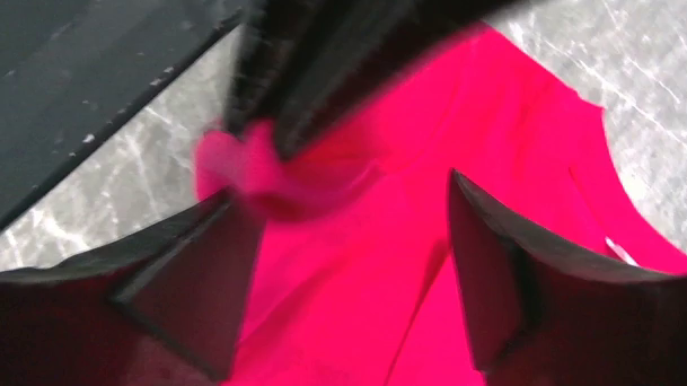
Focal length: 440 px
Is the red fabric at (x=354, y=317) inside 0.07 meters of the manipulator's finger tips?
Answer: nope
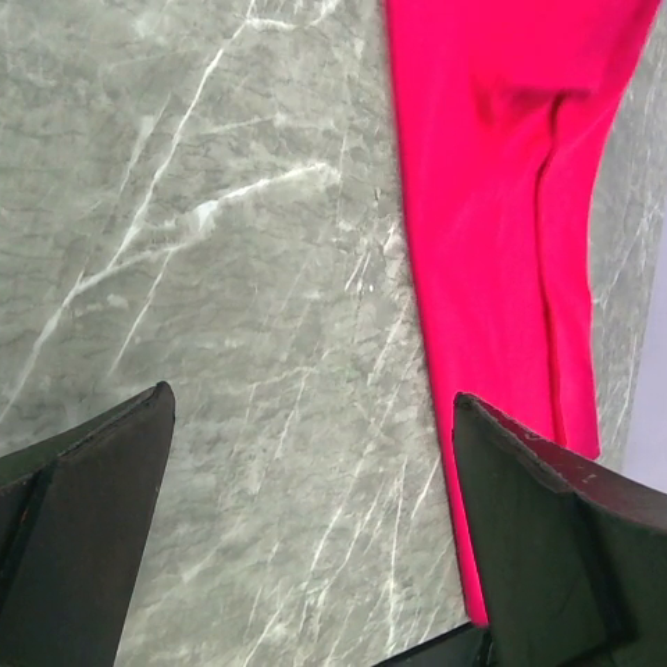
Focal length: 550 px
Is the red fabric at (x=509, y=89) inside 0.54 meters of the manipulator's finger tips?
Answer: yep
